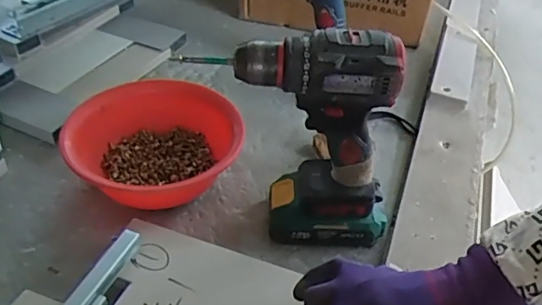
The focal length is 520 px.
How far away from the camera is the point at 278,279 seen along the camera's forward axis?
0.470 metres

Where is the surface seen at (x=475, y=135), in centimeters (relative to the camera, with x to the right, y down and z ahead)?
(27.0, -2.2, 68.3)

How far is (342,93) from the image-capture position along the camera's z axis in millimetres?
438

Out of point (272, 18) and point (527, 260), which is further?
point (272, 18)

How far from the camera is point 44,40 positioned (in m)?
0.673

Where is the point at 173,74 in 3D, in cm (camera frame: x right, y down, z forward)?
(-14.3, -11.4, 75.9)

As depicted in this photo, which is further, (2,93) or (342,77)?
(2,93)

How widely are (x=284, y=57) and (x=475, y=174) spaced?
0.321 m

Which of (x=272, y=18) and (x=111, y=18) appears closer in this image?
(x=111, y=18)

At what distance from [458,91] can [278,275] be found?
0.413m

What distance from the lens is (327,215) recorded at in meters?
0.528

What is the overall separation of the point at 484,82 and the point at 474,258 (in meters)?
0.460

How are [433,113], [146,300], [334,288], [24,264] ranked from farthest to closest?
[433,113] → [24,264] → [146,300] → [334,288]

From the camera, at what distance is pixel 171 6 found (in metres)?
0.841

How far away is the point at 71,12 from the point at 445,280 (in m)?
0.580

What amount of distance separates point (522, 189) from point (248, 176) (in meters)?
1.388

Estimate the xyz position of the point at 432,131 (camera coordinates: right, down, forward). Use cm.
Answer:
(21.2, -2.8, 68.0)

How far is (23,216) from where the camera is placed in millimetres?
552

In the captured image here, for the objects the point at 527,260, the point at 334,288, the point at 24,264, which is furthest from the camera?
the point at 24,264

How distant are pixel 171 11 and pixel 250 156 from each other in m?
0.323

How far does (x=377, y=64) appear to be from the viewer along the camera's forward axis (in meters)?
0.426

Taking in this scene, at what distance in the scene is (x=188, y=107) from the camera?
2.061 ft

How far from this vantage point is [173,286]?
1.499ft
